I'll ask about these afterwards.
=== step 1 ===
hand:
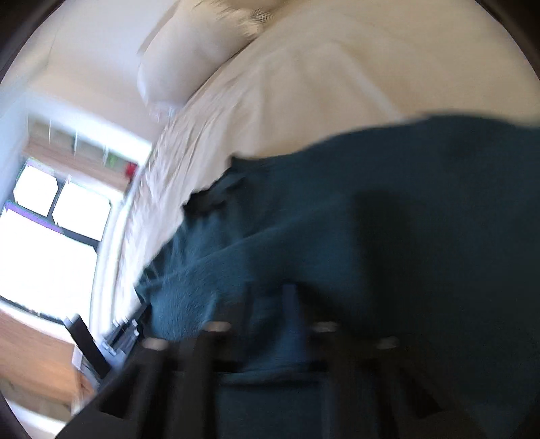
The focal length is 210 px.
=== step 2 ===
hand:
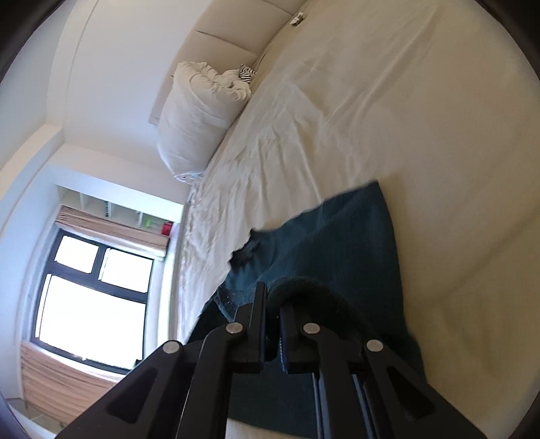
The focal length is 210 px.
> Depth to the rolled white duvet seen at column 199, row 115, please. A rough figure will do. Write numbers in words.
Ninety-four centimetres.
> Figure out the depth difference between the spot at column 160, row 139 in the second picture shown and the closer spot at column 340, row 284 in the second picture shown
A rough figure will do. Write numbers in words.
Ninety-one centimetres.
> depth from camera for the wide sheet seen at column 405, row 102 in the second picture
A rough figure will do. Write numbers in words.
Eighteen centimetres.
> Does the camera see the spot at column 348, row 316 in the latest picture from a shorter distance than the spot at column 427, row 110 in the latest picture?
Yes.
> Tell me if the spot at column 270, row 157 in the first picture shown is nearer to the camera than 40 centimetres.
Yes.
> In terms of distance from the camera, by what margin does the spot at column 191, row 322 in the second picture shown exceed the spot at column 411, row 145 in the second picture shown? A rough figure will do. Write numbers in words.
Forty-seven centimetres.
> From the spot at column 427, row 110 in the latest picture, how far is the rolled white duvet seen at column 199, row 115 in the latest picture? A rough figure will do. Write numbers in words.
One hundred eight centimetres.
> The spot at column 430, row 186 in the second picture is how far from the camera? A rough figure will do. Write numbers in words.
Fifteen centimetres.
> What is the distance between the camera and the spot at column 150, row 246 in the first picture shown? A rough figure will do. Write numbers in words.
Thirty-six centimetres.
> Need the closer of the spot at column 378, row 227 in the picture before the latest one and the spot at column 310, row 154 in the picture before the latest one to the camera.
The spot at column 378, row 227 in the picture before the latest one.
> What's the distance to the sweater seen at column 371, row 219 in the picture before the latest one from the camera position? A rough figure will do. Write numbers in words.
Ten centimetres.
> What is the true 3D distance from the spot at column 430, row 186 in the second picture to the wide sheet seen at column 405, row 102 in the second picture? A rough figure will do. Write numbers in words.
Thirteen centimetres.
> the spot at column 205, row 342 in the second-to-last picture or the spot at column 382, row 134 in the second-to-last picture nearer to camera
The spot at column 205, row 342 in the second-to-last picture.
